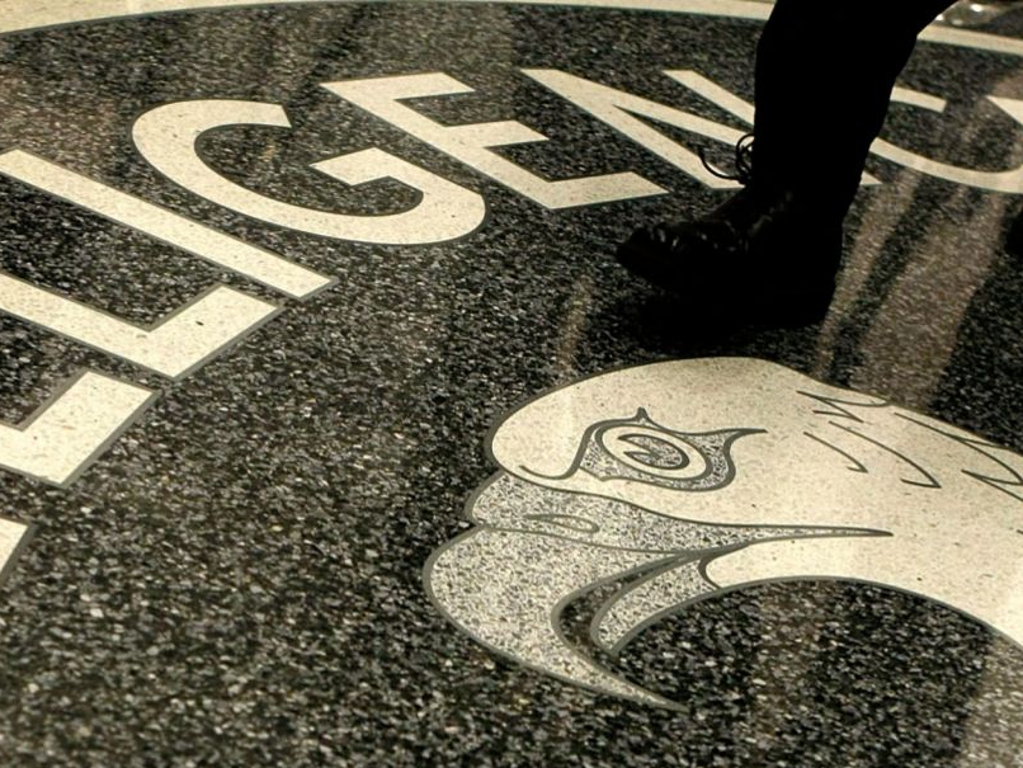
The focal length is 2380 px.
The estimated distance from the second black shoe at x=746, y=257 to the engraved eagle head at x=654, y=505 is 44cm.
Seen from the camera, the second black shoe at x=746, y=257 lies at a depth of 278cm.
